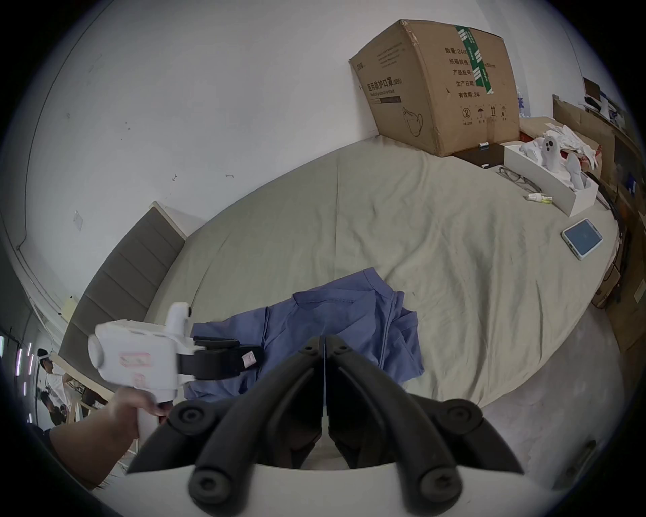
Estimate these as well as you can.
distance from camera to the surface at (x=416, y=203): 40.0 centimeters
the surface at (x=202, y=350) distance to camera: 17.5 centimeters
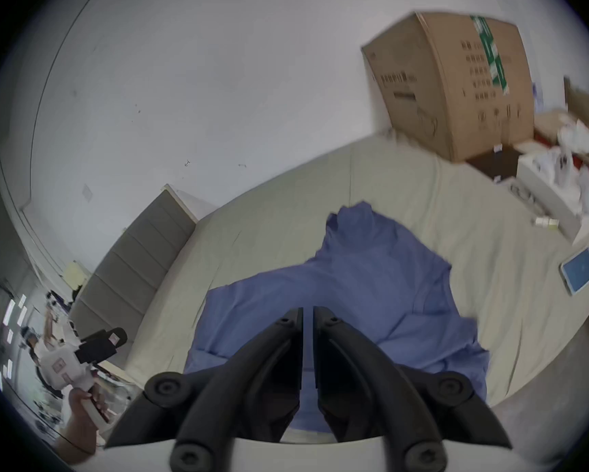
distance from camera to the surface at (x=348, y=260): 40.9 centimeters
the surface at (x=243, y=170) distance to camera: 115.6 centimeters
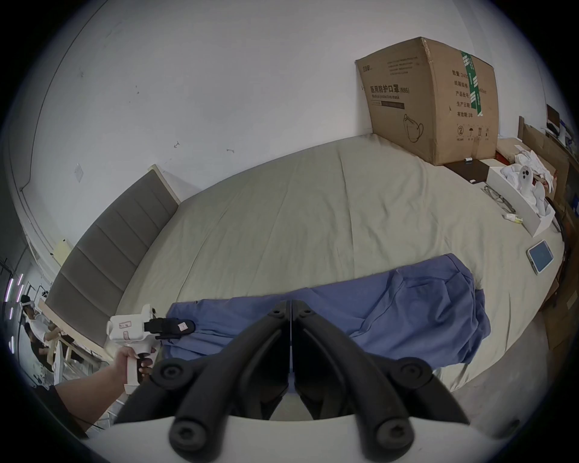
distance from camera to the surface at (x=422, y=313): 20.2 centimeters
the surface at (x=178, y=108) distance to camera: 74.9 centimeters
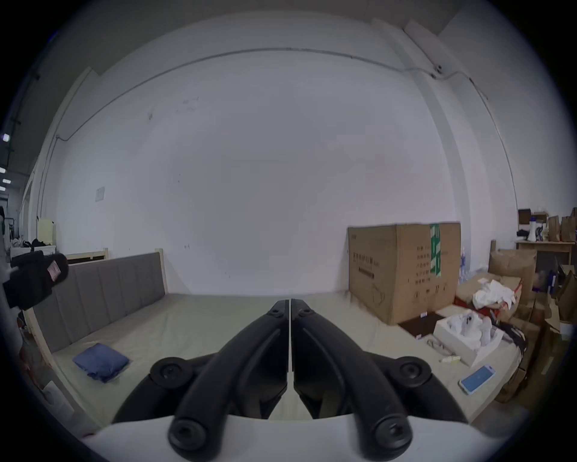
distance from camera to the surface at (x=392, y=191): 126.2 centimeters
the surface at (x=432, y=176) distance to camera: 128.1 centimeters
